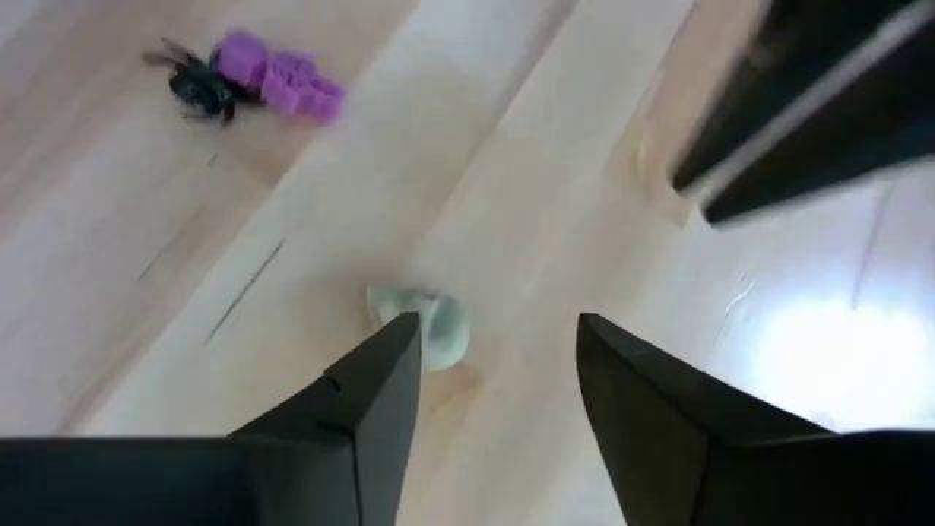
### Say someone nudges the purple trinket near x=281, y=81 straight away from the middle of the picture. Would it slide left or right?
left

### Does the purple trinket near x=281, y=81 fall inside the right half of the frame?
no

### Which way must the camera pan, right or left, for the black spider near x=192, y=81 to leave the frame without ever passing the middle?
right

